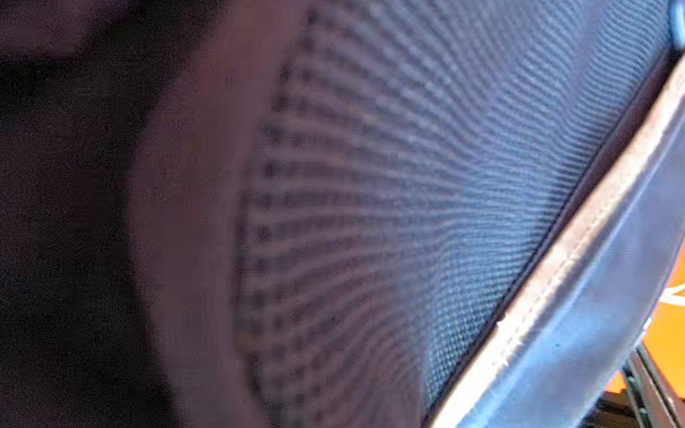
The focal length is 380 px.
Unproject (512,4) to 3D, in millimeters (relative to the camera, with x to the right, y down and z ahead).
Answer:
(28, -32, 61)

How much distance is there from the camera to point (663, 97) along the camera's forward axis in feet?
0.371

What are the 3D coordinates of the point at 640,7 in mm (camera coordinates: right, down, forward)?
(83, -54, 100)

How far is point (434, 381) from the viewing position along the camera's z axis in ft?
0.294

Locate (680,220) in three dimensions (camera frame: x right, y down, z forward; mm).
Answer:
(141, 2, 142)

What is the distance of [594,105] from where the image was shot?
3.88 inches

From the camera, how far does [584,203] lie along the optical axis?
103 mm

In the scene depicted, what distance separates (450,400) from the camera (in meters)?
0.091

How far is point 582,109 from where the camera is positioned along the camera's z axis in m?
0.095

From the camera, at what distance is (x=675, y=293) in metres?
0.565

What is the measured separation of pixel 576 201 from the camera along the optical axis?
0.103 m

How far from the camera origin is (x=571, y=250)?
0.097 meters

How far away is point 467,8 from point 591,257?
0.079 metres
